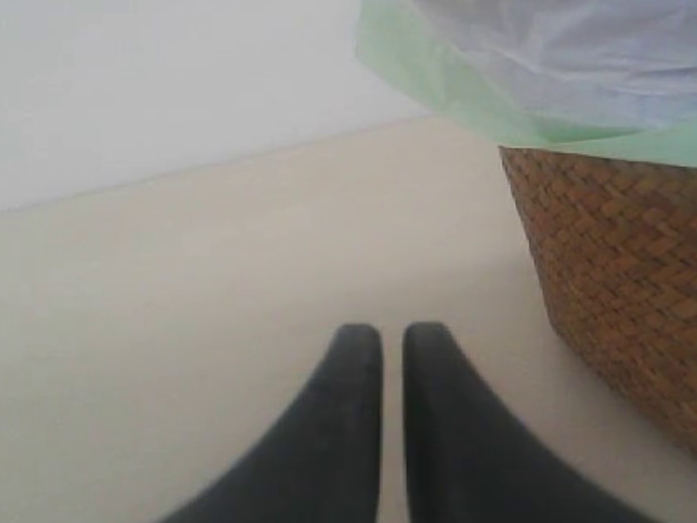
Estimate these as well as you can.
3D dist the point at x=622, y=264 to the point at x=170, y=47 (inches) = 18.0
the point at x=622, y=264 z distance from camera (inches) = 11.6
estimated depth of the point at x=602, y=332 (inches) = 13.5
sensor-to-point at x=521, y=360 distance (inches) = 16.3
